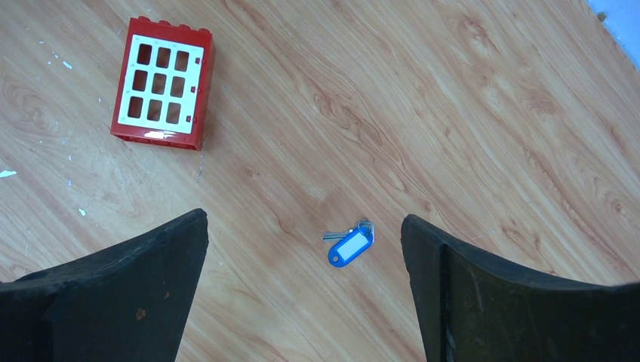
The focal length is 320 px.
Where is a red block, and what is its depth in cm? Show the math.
Location: (170, 52)
Opposite edges: (155, 144), (172, 26)
Span in the image = sqrt((172 - 155)^2 + (144 - 26)^2) = 119 px
Actual span ≈ 9.8 cm
Depth = focal length * actual span / span in the image = 320 * 9.8 / 119 = 26.4 cm
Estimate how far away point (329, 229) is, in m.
0.311
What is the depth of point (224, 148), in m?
0.295
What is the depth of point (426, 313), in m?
0.112
